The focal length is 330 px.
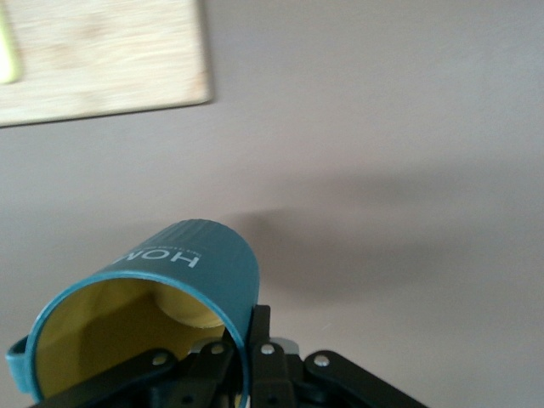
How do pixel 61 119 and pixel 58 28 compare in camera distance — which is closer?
pixel 58 28

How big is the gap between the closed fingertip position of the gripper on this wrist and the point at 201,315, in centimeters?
5.1

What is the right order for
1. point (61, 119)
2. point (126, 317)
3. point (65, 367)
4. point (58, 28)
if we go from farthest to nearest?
point (61, 119) → point (58, 28) → point (126, 317) → point (65, 367)

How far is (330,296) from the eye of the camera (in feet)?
1.040

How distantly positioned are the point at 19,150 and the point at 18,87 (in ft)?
0.182

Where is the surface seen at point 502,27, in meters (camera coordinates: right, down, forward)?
(0.185, -0.144, 0.264)

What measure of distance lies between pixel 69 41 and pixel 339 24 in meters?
0.222

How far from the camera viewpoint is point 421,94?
277 mm

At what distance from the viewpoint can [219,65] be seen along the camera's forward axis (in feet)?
0.913

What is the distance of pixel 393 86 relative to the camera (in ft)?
0.907

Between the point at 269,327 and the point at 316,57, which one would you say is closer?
the point at 269,327

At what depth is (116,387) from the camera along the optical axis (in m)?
0.096

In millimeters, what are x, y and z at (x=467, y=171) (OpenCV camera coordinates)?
(171, -30, 288)

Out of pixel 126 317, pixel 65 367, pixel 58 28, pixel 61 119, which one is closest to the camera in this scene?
pixel 65 367

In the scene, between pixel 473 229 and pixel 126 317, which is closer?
pixel 126 317

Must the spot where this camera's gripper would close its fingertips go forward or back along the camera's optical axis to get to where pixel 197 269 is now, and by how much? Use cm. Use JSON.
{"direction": "back", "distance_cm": 4.3}

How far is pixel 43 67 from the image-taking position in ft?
0.896

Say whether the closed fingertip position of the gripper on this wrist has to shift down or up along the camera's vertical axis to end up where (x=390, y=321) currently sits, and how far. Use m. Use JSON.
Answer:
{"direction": "down", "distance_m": 0.054}

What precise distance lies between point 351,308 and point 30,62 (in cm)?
35.8

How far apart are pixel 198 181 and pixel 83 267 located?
146mm

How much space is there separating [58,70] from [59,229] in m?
0.143

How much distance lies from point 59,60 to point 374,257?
0.323 metres

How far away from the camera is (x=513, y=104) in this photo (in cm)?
27.6

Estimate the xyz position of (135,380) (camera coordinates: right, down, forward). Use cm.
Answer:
(-4.2, 5.3, 9.9)

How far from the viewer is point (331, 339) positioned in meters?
0.326

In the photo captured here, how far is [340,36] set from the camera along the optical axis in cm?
27.0

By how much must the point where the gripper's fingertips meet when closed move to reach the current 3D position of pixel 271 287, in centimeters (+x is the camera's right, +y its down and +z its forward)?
(0.8, 2.0, 15.4)
